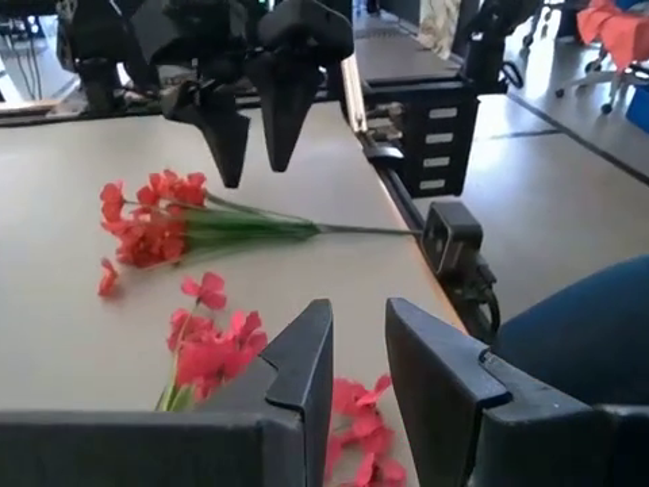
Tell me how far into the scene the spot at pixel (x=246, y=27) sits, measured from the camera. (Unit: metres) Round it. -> It's about 0.33 m away.
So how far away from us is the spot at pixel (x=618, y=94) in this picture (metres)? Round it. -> I'd estimate 2.71 m.
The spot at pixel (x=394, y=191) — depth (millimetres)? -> 486 mm or so.
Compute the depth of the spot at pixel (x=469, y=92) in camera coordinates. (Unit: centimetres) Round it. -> Roughly 75 cm.
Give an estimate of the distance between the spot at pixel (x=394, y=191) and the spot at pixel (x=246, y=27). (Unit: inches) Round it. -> Close to 9 in.
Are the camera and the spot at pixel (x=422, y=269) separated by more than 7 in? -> Yes.
